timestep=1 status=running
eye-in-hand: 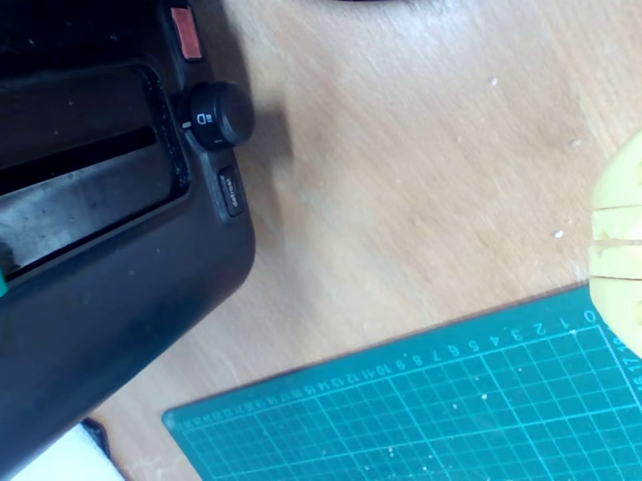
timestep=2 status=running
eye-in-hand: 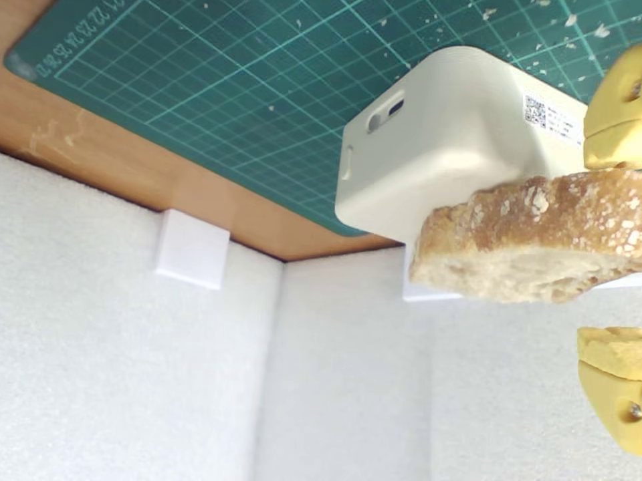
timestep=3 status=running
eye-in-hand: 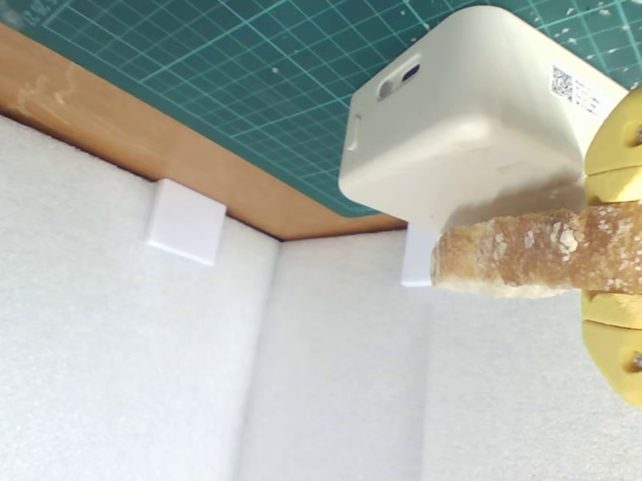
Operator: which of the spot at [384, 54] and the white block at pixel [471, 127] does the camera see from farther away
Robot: spot at [384, 54]
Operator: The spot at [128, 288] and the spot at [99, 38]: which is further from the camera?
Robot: spot at [128, 288]
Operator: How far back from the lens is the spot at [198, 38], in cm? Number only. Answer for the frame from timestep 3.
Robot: 27.2
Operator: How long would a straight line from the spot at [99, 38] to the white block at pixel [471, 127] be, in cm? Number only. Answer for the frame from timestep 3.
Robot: 21.6
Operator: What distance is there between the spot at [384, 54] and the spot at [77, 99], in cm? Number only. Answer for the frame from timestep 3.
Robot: 23.4
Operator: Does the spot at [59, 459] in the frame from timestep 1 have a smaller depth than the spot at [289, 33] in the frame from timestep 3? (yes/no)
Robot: no
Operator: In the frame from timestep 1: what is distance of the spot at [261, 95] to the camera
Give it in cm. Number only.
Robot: 32.4
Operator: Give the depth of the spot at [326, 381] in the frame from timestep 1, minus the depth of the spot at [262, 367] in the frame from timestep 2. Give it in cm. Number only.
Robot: -17.3
